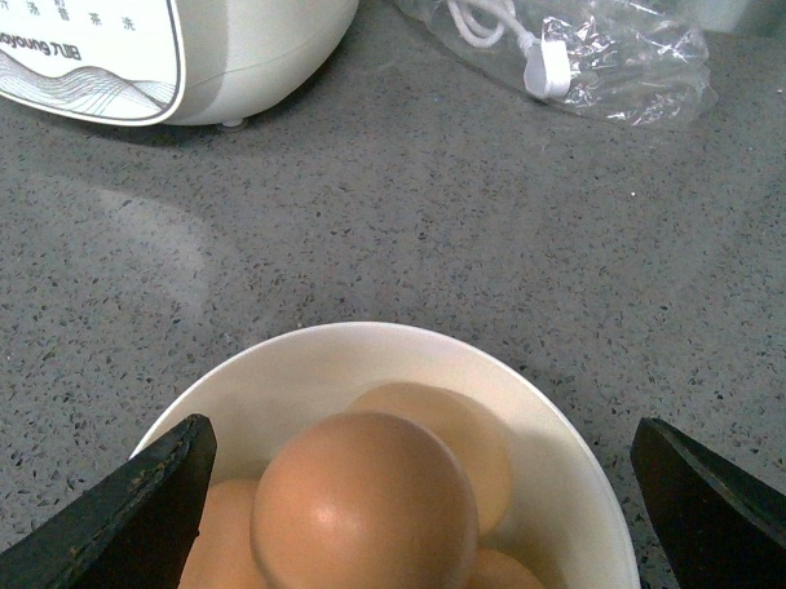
1. How far does the TCP still need to travel forward to reach the level of the white bowl @ (566,528)?
0.3 in.
2. If the gripper were to line up with the white bowl @ (566,528), would it shift left or right?
Right.
3. Is moving up or moving down in the wrist cam view what aims the gripper at the white bowl @ (566,528)?
Down.
4. What's the left-right separation from the fingertips to the egg @ (365,519)?
Left by 0.4 in.
5. What's the range from the camera to the egg @ (365,519)?
3.2 in.
